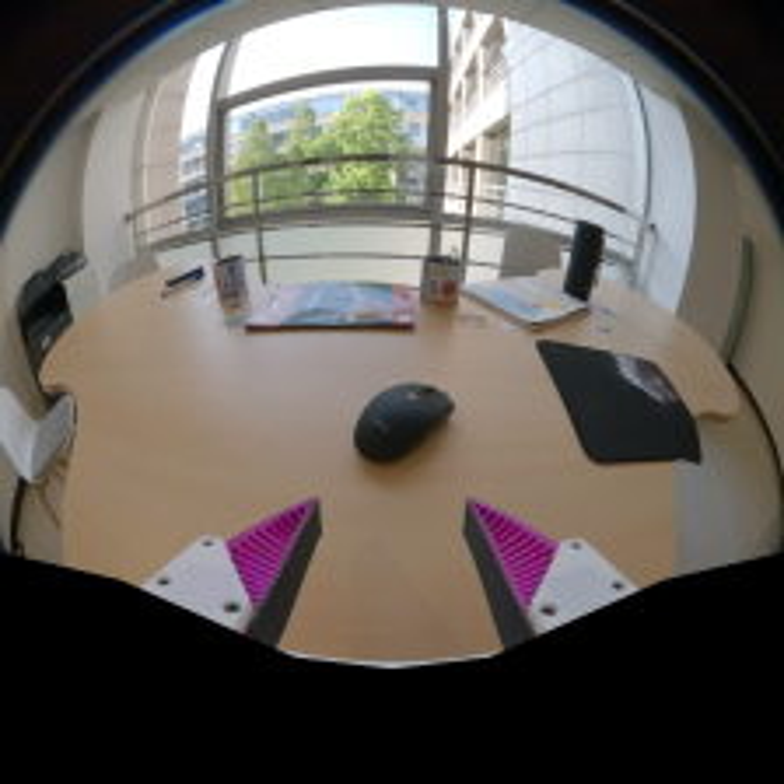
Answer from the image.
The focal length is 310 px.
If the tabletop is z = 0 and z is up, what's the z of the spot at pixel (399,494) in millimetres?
It's 0 mm up.
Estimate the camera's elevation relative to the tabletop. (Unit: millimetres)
The camera is at 219 mm.
